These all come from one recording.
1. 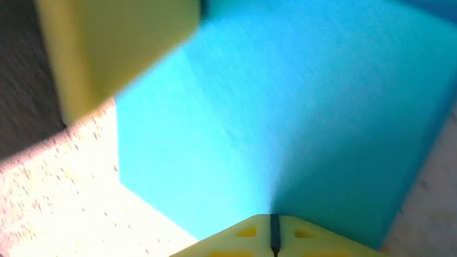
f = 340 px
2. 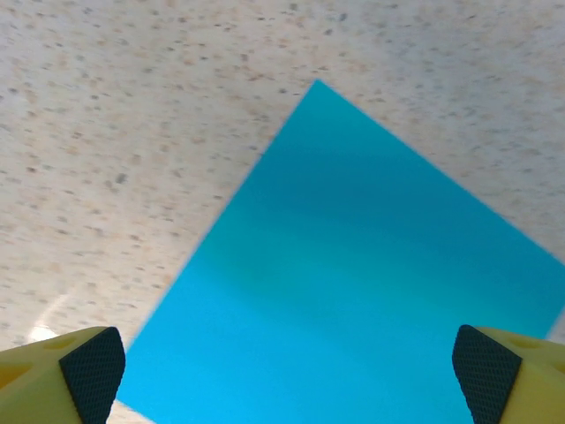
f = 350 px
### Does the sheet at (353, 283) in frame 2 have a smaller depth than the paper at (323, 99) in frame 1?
Nope

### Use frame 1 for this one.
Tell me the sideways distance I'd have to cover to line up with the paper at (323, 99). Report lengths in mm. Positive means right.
+9

